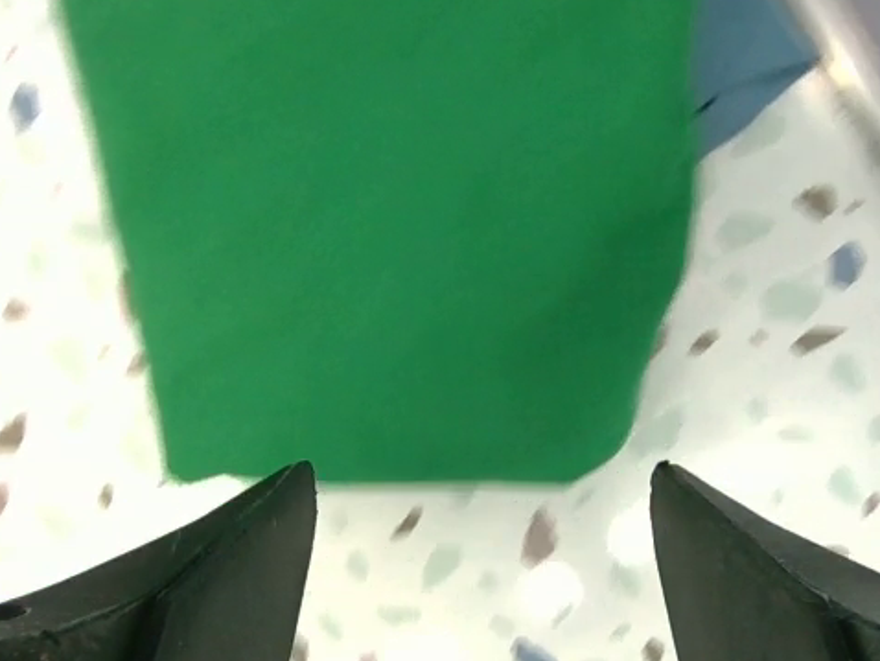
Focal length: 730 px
Since the blue cloth seen at (753, 48) won't move, the green cloth seen at (396, 164) must go to the right in the image to meet it.
the on-screen vertical direction for getting the blue cloth seen at (753, 48) to the green cloth seen at (396, 164) is down
